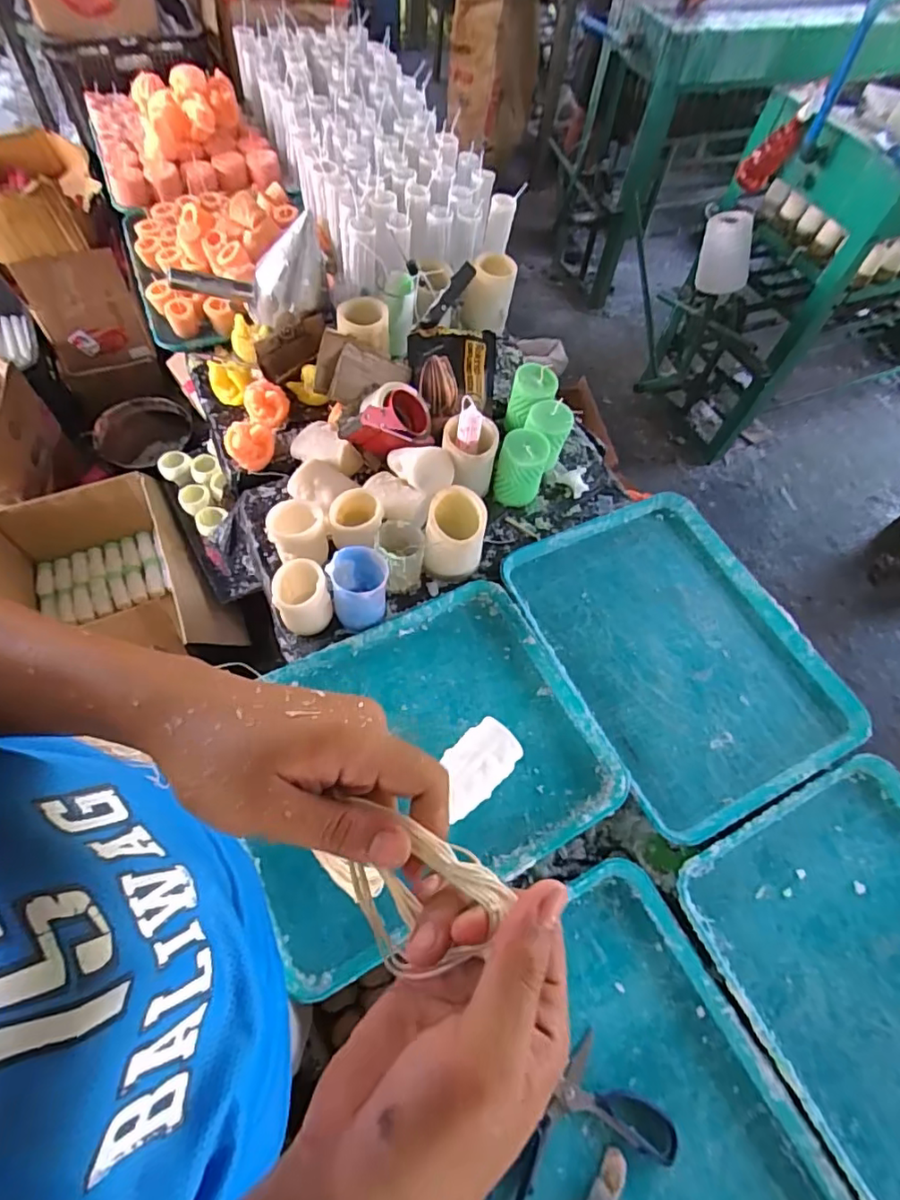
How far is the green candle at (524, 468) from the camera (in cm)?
87.4
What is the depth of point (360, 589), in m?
0.71
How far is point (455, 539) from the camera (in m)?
0.76
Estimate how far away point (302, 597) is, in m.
0.70
